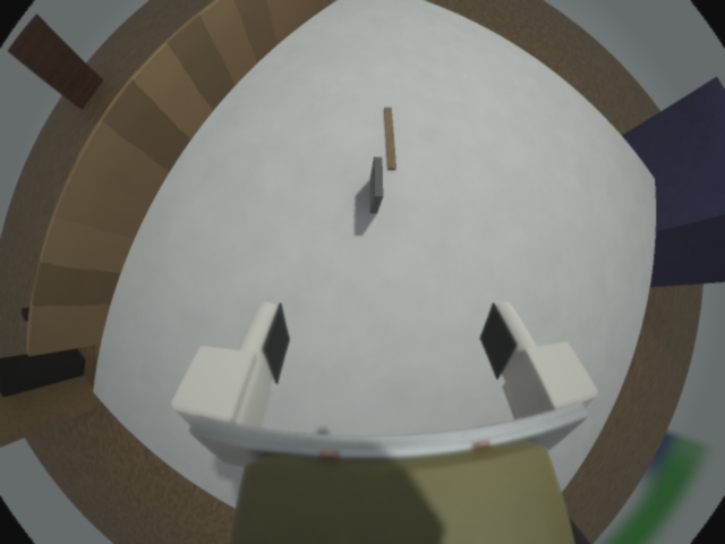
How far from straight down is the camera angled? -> Approximately 5°
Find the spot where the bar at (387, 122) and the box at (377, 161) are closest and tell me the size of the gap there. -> Approximately 1.0 inches
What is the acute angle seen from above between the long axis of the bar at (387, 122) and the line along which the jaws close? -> Approximately 89°
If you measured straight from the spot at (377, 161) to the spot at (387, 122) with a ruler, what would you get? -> Approximately 5.4 inches
